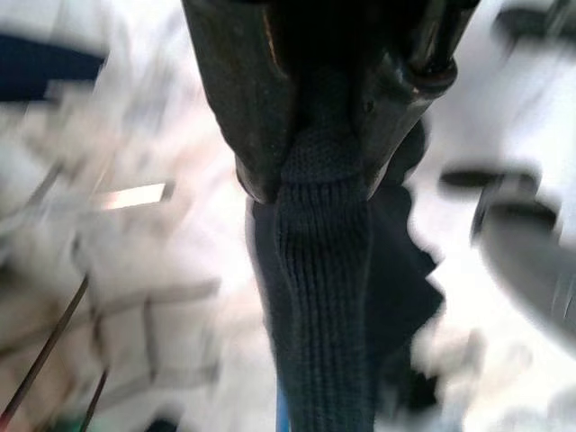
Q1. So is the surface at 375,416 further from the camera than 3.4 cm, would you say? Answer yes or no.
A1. Yes.

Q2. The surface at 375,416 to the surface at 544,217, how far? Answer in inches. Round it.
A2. 15 in.

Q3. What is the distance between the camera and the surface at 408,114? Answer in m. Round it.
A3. 0.06 m.

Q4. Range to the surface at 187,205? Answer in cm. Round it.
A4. 93 cm.

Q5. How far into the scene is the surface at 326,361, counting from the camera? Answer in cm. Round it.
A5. 6 cm.

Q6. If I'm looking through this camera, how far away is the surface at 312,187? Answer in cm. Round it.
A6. 6 cm.

